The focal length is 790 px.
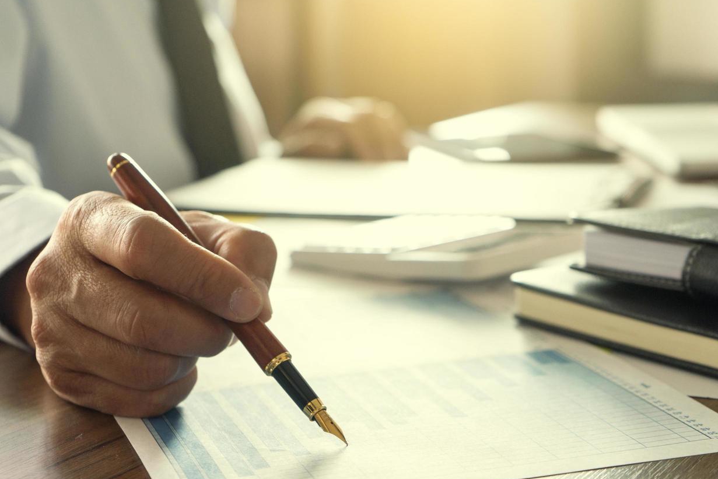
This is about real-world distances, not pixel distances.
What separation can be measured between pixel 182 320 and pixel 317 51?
252cm

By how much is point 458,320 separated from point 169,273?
239 millimetres

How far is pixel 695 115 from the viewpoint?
1160 millimetres

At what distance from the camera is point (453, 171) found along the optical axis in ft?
3.27

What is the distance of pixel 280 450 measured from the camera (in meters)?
0.36

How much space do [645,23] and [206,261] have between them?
159 cm

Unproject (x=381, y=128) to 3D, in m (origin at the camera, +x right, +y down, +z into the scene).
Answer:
(0.04, -0.18, 1.26)

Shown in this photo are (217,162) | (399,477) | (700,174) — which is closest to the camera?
(399,477)

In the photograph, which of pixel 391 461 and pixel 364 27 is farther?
pixel 364 27

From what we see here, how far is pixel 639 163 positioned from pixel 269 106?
6.60ft

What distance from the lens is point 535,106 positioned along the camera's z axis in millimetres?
1808

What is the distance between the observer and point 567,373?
0.44 meters

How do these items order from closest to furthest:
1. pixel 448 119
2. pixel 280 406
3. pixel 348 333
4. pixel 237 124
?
pixel 280 406 < pixel 348 333 < pixel 237 124 < pixel 448 119

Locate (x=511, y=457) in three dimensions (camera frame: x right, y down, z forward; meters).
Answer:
(0.07, 0.10, 0.35)

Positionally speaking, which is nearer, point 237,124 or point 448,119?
point 237,124

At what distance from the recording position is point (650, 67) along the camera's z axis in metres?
1.67

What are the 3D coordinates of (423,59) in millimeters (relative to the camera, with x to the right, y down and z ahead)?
(221, -616, 2672)

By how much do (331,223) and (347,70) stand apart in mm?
2104

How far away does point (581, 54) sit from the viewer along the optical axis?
2.04 metres

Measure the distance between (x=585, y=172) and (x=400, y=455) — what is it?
2.19 ft

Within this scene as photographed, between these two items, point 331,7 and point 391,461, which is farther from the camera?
point 331,7

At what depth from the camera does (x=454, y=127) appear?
141 centimetres

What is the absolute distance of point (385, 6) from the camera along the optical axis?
8.80 ft
